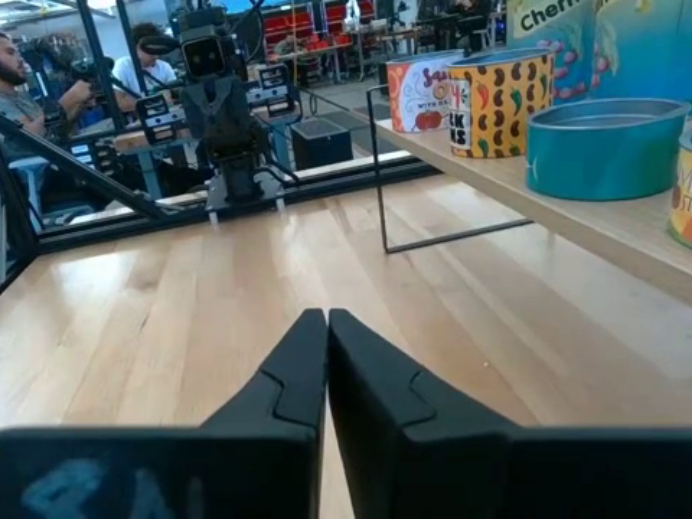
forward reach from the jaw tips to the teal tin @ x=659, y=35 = 8.4 inches
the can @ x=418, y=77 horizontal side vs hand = right
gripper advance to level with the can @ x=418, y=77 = 12.3 inches
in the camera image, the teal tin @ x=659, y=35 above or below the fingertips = above
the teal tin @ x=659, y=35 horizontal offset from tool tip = 8.6 inches right
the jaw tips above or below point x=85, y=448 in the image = above
